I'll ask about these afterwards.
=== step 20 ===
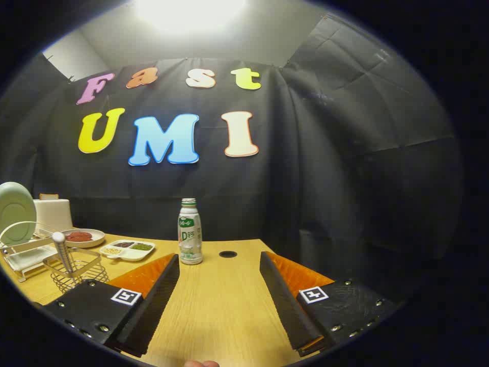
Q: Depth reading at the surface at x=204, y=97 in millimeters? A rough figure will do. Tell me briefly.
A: Roughly 829 mm from the viewpoint.
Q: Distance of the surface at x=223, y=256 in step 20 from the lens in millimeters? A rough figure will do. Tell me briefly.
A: The surface at x=223, y=256 in step 20 sits about 398 mm away.
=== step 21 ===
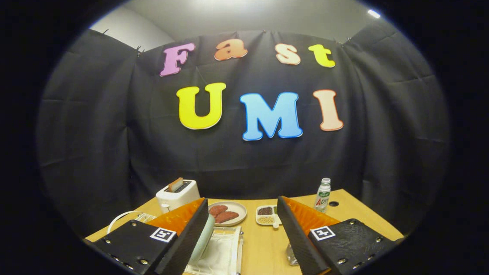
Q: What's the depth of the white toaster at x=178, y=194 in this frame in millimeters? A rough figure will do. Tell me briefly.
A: It's about 456 mm away.
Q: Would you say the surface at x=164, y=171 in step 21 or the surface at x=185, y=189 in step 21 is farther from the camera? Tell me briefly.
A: I'd go with the surface at x=164, y=171 in step 21.
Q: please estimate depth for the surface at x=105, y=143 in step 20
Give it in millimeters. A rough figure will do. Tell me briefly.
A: Somewhere near 642 mm.
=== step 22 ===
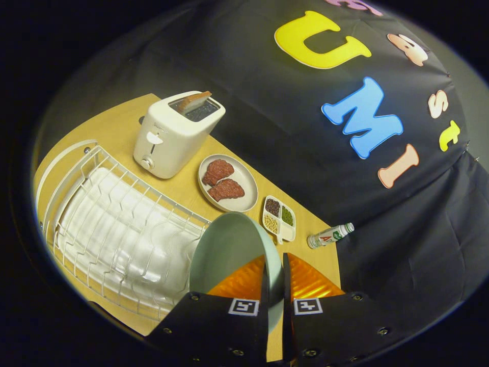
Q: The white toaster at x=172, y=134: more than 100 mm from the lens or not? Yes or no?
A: Yes.
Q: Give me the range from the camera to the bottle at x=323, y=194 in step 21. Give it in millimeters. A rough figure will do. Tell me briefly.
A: 431 mm from the camera.
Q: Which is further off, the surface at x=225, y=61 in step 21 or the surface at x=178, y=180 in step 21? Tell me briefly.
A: The surface at x=225, y=61 in step 21 is more distant.
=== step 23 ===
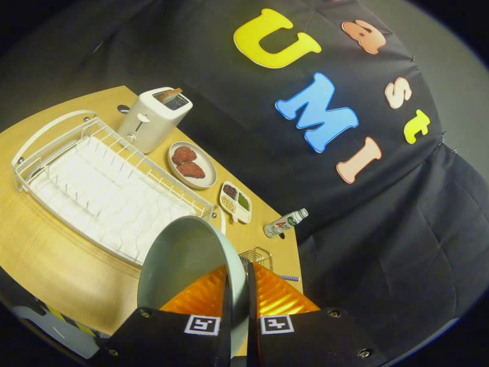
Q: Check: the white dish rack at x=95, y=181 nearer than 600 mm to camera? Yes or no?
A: Yes.
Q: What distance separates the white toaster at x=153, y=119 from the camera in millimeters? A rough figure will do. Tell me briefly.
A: Depth: 421 mm.
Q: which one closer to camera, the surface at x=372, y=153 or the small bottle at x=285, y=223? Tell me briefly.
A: I'd say the small bottle at x=285, y=223.
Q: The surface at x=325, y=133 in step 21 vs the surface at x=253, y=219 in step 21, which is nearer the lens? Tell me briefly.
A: The nearer one is the surface at x=253, y=219 in step 21.
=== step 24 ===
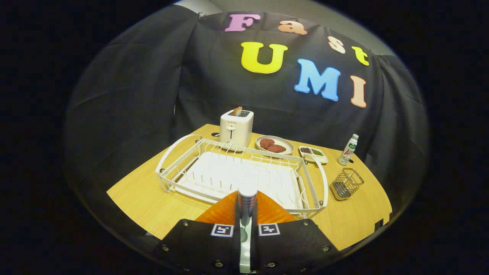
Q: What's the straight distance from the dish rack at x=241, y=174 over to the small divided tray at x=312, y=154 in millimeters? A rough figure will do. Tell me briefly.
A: About 419 mm apart.
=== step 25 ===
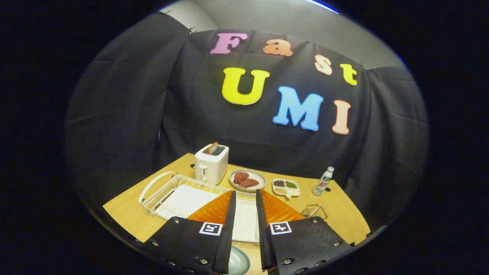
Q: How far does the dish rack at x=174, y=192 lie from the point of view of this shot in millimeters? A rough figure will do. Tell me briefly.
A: Approximately 427 mm.
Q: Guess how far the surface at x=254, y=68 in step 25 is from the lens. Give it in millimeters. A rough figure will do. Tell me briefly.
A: Looks like 789 mm.
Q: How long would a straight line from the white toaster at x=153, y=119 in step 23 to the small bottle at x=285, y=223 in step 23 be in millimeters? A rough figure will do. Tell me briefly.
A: 585 mm
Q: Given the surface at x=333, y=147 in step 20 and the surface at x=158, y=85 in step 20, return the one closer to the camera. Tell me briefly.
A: Going with the surface at x=333, y=147 in step 20.
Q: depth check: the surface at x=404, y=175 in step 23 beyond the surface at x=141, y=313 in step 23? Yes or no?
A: Yes.
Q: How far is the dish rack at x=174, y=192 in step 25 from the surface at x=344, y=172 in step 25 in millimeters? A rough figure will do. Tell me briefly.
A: Estimated: 1243 mm.
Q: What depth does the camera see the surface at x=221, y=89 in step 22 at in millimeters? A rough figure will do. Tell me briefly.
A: Looks like 549 mm.
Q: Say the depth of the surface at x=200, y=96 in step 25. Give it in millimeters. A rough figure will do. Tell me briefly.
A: Depth: 833 mm.
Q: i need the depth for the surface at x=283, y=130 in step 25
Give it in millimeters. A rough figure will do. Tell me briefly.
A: Close to 865 mm.
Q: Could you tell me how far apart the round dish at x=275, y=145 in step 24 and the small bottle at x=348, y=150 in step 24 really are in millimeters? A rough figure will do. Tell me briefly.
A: Around 407 mm, point to point.
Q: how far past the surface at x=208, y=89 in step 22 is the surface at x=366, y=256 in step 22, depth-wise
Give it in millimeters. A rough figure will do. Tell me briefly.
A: About 195 mm.
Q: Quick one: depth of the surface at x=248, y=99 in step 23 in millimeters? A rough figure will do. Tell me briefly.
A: About 773 mm from the camera.
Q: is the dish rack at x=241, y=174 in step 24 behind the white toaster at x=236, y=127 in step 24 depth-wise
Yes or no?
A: No.
